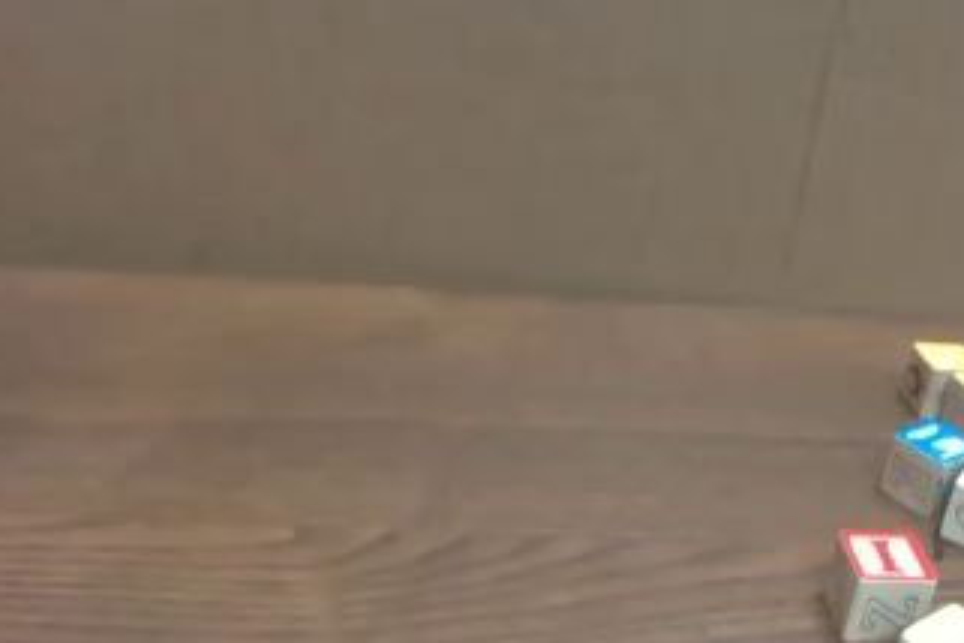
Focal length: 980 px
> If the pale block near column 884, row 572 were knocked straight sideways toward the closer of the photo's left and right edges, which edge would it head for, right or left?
right
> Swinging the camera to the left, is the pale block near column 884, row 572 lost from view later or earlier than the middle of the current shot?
earlier
